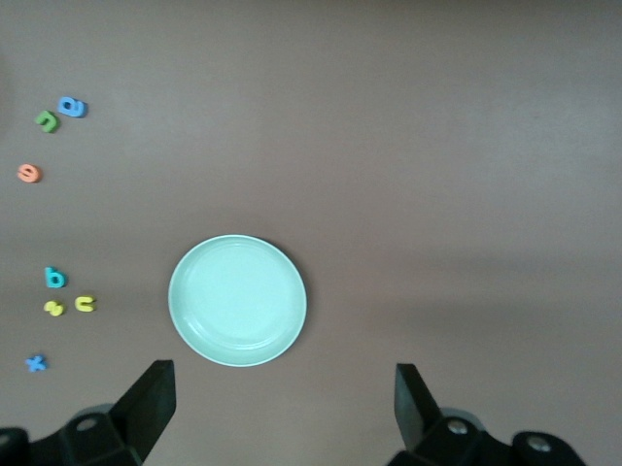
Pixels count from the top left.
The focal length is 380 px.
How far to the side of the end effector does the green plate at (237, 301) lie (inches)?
Relative to the jaws, the side-to-side position of the green plate at (237, 301) is 3.9 in to the left.

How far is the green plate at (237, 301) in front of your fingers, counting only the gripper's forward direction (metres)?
The gripper's remaining advance to be level with the green plate at (237, 301) is 0.390 m.

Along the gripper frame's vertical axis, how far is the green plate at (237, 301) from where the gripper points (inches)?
The up/down move of the end effector in its own frame that lines it up with the green plate at (237, 301) is 3.4 in down.

